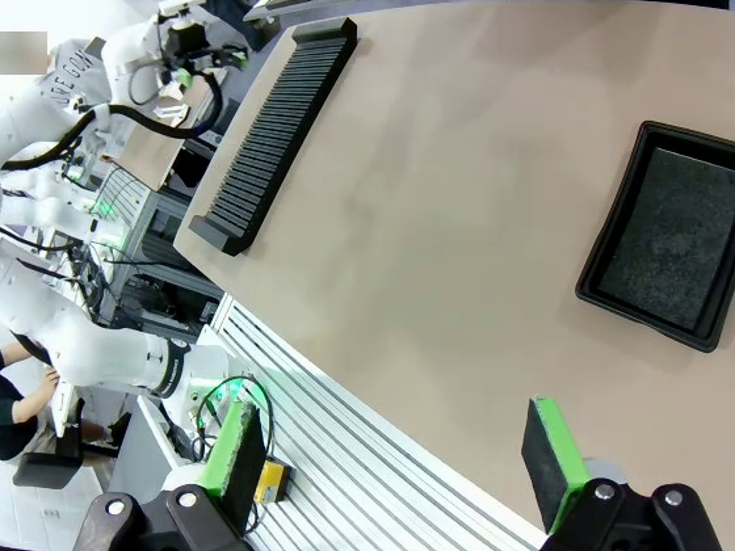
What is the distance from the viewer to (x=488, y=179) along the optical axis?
1.738 feet

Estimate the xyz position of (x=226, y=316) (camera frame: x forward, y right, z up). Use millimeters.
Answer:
(1089, -334, -98)

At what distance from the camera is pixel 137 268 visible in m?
1.89

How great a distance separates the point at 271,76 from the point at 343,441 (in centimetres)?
77.3

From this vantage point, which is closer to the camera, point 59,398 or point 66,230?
point 66,230

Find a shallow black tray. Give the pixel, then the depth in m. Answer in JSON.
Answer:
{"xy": [613, 243], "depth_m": 0.394}

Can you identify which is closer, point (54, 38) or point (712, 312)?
point (712, 312)

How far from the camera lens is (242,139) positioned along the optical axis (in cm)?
96.6

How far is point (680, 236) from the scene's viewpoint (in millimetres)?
359

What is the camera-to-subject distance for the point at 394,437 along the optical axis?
69.1 cm

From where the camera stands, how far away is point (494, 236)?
50.3cm

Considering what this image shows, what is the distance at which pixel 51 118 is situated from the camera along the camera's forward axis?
0.66m

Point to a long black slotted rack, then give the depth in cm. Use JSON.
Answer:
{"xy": [273, 130], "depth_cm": 85.2}

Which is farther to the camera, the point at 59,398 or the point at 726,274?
the point at 59,398

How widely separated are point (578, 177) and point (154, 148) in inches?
77.39

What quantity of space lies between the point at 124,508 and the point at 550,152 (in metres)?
0.51

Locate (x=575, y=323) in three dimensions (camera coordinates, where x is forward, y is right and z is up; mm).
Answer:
(415, 195, -45)

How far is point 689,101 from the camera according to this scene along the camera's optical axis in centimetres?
38.6

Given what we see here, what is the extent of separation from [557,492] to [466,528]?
556 mm
